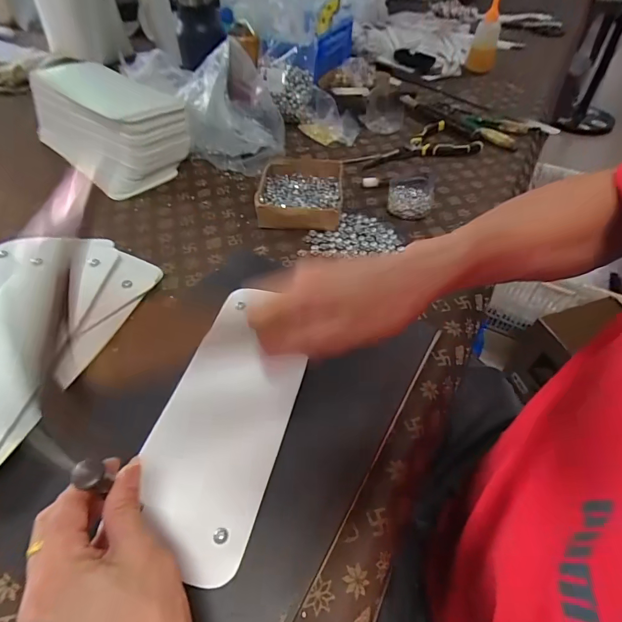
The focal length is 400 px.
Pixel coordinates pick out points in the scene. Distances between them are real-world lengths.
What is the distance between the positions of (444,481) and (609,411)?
12.75 inches

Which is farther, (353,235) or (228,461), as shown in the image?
(353,235)

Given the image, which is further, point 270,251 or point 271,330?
point 270,251

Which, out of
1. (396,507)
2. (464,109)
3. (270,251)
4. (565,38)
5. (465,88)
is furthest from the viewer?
(565,38)

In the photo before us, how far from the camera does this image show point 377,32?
113.0 centimetres

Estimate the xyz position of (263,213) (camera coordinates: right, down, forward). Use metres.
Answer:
(-0.069, -0.142, 0.577)

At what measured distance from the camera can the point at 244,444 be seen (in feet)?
1.207

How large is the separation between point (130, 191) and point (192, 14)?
375 millimetres

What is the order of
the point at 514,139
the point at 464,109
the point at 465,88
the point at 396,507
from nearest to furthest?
the point at 396,507 → the point at 514,139 → the point at 464,109 → the point at 465,88

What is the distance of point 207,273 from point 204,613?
1.206 feet

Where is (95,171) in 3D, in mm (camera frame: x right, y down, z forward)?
(-346, -224, 634)

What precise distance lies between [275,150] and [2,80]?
2.228 ft

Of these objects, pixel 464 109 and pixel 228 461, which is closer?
pixel 228 461

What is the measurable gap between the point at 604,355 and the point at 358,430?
0.673 feet

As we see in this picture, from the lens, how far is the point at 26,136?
0.755 m

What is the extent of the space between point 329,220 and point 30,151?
590 mm

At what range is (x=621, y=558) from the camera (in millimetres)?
172

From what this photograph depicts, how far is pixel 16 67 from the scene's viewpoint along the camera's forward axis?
884 mm

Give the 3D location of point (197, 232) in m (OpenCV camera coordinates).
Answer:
(-0.167, -0.114, 0.579)

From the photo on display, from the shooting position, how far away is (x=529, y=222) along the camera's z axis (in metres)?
0.298

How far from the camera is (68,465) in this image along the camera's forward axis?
1.202ft

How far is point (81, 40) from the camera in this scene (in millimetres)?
958

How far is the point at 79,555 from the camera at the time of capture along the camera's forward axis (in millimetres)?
230
